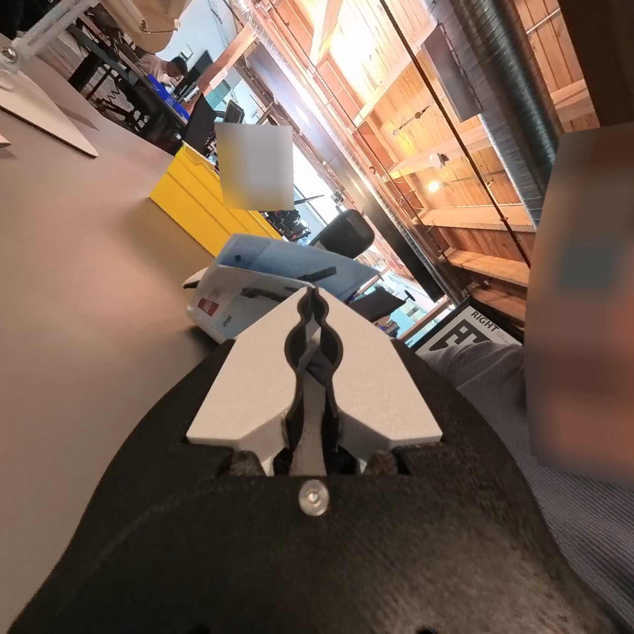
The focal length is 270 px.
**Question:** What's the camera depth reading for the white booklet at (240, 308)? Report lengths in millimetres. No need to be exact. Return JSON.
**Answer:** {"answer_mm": 203}

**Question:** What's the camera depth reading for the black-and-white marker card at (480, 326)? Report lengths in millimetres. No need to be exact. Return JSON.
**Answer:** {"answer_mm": 832}

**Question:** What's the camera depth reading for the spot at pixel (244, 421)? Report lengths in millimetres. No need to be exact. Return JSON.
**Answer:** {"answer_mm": 68}

